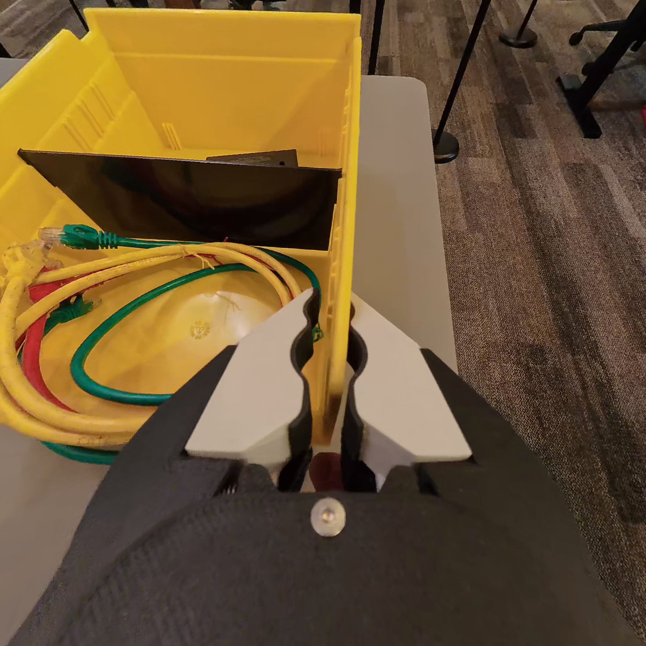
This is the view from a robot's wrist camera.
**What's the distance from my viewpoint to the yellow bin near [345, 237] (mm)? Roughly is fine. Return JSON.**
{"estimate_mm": 120}

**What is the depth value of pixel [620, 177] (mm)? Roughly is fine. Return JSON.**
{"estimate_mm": 1337}

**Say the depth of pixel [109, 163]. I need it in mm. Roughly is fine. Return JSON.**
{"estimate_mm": 176}

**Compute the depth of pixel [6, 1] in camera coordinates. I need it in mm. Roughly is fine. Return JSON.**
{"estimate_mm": 2237}

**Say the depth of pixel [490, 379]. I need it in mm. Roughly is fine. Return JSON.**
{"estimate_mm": 927}

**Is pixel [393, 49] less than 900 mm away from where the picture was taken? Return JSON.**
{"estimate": false}

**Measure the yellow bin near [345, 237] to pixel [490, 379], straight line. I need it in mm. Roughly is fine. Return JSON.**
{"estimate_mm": 995}

